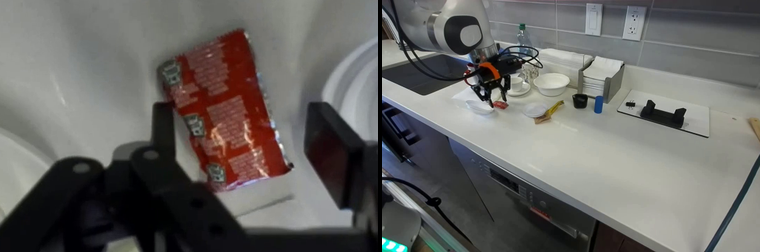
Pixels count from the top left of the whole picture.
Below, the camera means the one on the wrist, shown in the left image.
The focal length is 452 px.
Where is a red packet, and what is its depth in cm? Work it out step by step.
Location: (229, 110)
Edge pixels: (187, 127), (264, 100)
Size in pixels = sqrt((264 - 187)^2 + (127 - 100)^2) = 82 px
Real size ≈ 3.1 cm
Depth = focal length * real size / size in pixels = 452 * 3.1 / 82 = 17.1 cm
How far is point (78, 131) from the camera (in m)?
0.188
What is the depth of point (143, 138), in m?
0.187
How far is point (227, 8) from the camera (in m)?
0.163
